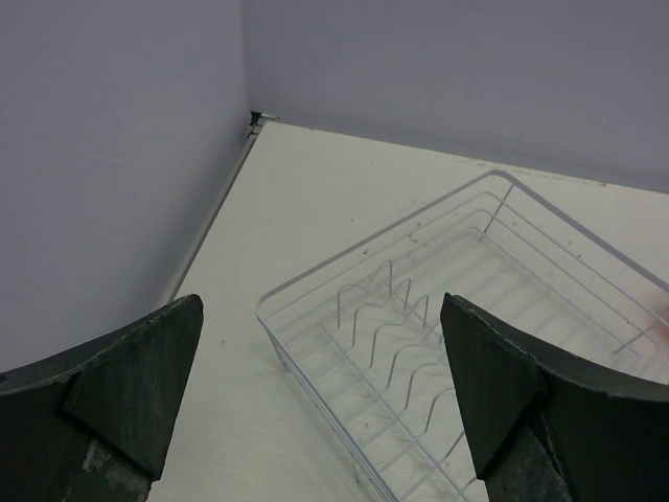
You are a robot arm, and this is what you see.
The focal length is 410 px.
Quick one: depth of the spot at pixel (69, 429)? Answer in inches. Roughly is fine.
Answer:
The spot at pixel (69, 429) sits about 3 in away.
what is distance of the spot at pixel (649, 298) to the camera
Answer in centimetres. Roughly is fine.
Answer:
It's about 59 cm away.
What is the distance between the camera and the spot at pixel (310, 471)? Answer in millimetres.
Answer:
About 408 mm from the camera.
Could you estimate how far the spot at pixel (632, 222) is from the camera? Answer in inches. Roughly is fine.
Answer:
About 27 in from the camera.
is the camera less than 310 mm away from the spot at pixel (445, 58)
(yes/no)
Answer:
No.
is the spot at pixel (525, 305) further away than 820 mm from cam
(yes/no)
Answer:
No.
